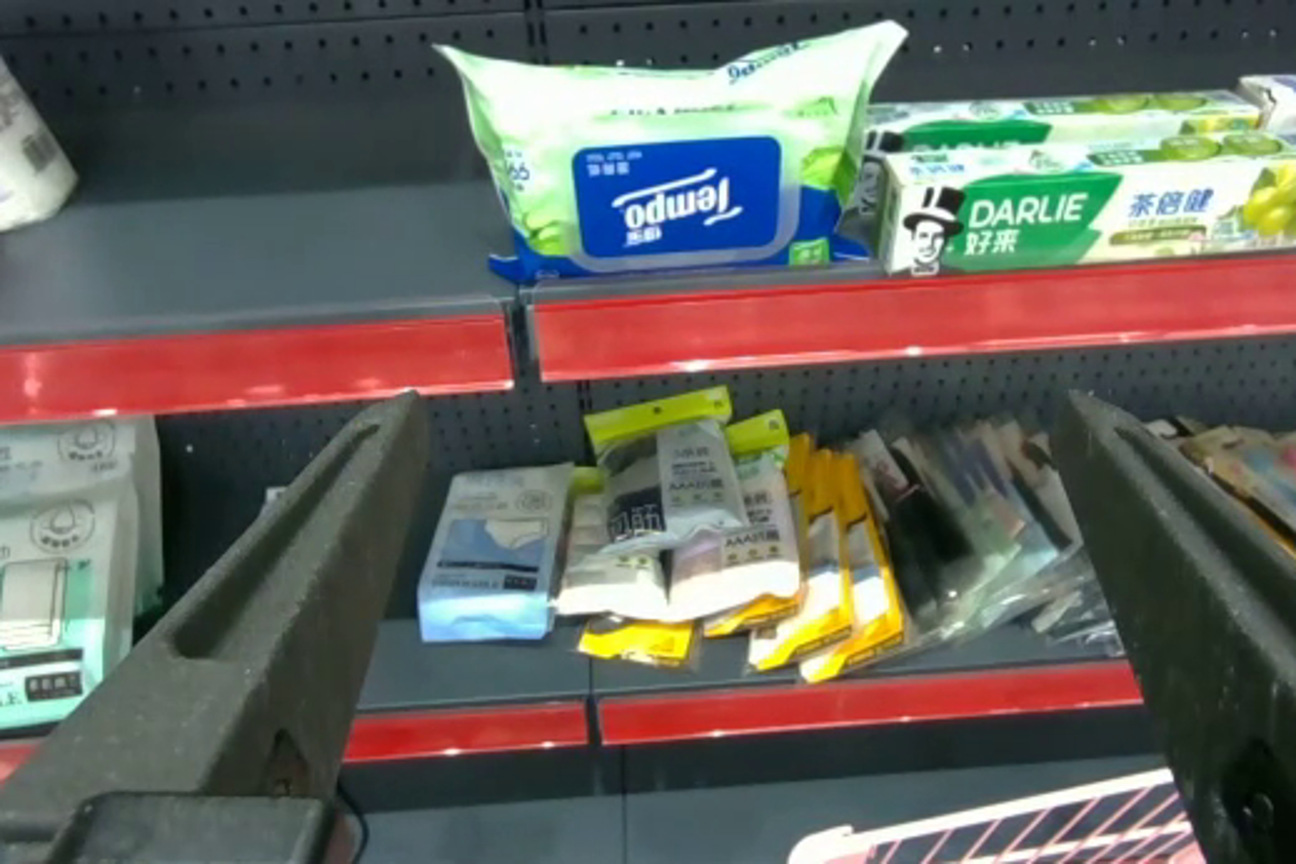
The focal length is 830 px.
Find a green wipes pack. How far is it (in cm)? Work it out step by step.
Position in the image: (665, 171)
Opposite edges: (489, 164), (861, 143)
Size in pixels = √((861 - 489)² + (164 - 143)²) = 373 px
Real size ≈ 16.8 cm
Depth = focal length · real size / size in pixels = 830 · 16.8 / 373 = 37.4 cm
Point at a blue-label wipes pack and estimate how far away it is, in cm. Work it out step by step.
Position in the image: (500, 533)
Opposite edges: (432, 542), (556, 560)
Size in pixels = √((556 - 432)² + (560 - 542)²) = 125 px
Real size ≈ 12.0 cm
Depth = focal length · real size / size in pixels = 830 · 12.0 / 125 = 79.7 cm
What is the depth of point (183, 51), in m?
0.60
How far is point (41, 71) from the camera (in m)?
0.60
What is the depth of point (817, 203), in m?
0.39
